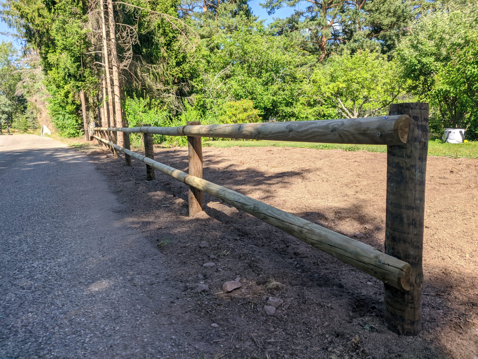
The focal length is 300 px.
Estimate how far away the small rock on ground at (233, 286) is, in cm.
228.9
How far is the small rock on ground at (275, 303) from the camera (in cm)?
207.2
